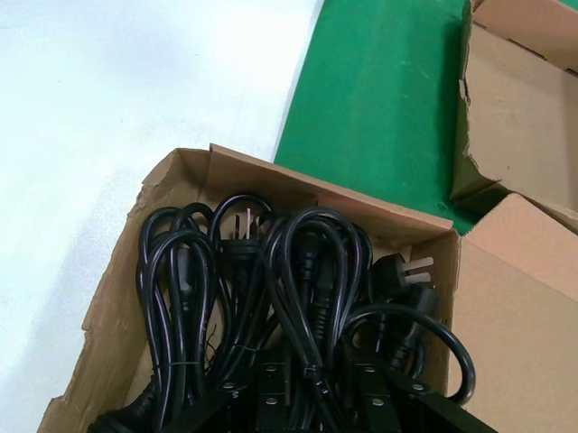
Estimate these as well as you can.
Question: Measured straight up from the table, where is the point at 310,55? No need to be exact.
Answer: Approx. 0 mm.

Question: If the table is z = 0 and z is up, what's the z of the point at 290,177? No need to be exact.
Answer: Approx. 55 mm.

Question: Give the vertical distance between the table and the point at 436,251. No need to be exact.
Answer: Approx. 38 mm.

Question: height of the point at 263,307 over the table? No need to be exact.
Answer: Approx. 28 mm.

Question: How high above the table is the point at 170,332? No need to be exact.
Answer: Approx. 37 mm.

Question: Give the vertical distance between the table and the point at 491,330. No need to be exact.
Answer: Approx. 41 mm.

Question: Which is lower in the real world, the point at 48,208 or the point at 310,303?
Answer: The point at 48,208.

